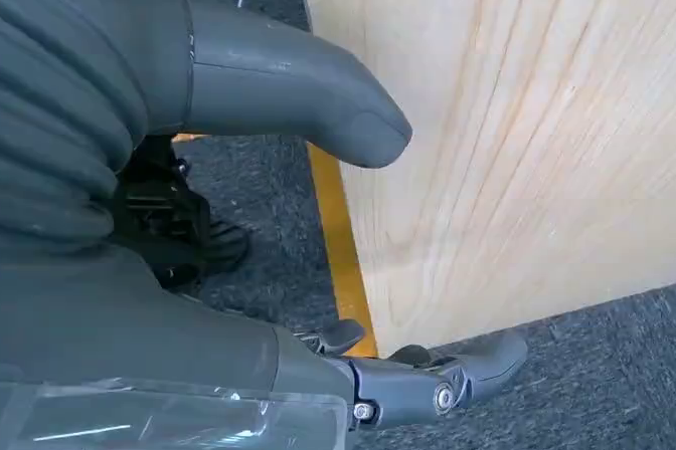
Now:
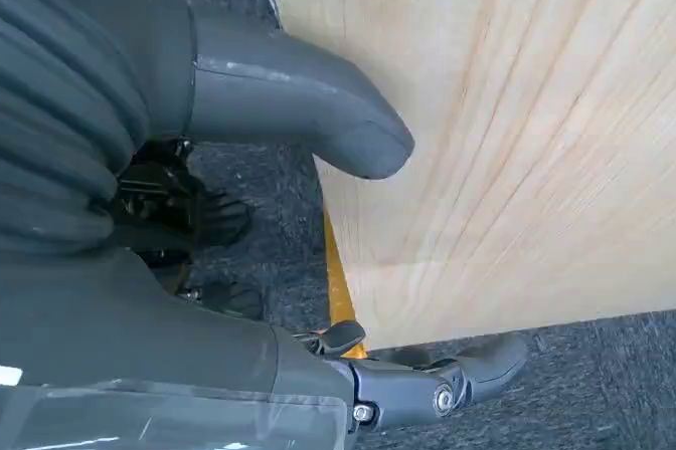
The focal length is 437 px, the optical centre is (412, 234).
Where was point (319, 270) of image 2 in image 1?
[324, 286]
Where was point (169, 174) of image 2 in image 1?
[172, 188]
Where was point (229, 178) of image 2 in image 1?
[224, 205]
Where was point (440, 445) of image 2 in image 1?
[468, 447]
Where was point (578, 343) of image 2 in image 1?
[593, 327]
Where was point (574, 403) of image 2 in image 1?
[597, 387]
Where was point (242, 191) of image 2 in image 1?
[239, 216]
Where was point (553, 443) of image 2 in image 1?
[582, 431]
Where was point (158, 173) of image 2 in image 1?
[162, 188]
